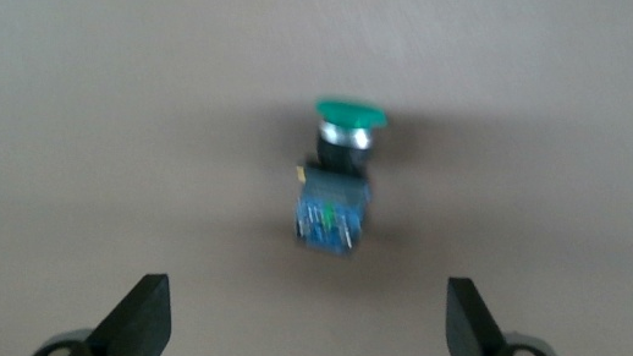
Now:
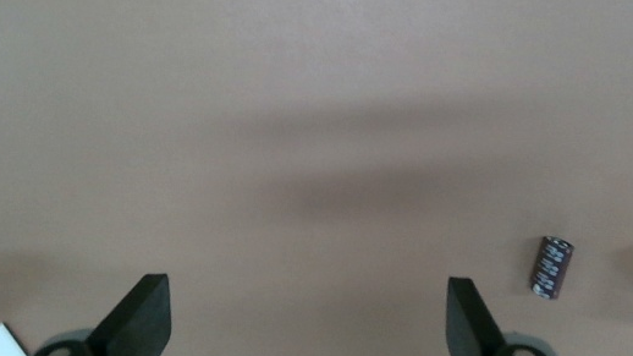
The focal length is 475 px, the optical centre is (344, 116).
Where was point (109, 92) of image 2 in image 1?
[171, 107]
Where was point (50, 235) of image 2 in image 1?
[35, 341]
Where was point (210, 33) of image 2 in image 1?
[375, 22]
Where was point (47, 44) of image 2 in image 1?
[78, 9]
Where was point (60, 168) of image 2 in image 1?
[69, 228]
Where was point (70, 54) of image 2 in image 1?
[114, 31]
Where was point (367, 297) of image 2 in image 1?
out of view
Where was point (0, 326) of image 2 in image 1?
out of view
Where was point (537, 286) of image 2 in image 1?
out of view
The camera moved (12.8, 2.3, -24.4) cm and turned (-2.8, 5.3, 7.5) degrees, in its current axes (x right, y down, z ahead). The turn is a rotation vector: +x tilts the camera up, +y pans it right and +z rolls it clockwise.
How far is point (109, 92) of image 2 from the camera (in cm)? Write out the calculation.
Match in image 1: (171, 107)
Lens distortion: small
With the camera's turn undone = (171, 107) rotated by (2.8, -5.3, -7.5) degrees = (118, 110)
Shift in y = 110 - 92 = 18 px
Pixels from centre = 110 - 116 = -6 px
Depth = (focal length * move down - pixels from centre * move ahead) / shift = (475 * 2.3 - (-6) * (-24.4)) / 18 = (1092.5 - 146.4) / 18 = 946.1 / 18 = 52.6 cm
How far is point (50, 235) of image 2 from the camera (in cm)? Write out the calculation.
Match in image 1: (35, 341)
Lens distortion: small
With the camera's turn undone = (35, 341) rotated by (2.8, -5.3, -7.5) degrees = (10, 369)
Shift in y = 369 - 235 = 134 px
Pixels from centre = 369 - 116 = 253 px
Depth = (focal length * move down - pixels from centre * move ahead) / shift = (475 * 2.3 - 253 * (-24.4)) / 134 = (1092.5 - (-6173.2)) / 134 = 7265.7 / 134 = 54.2 cm
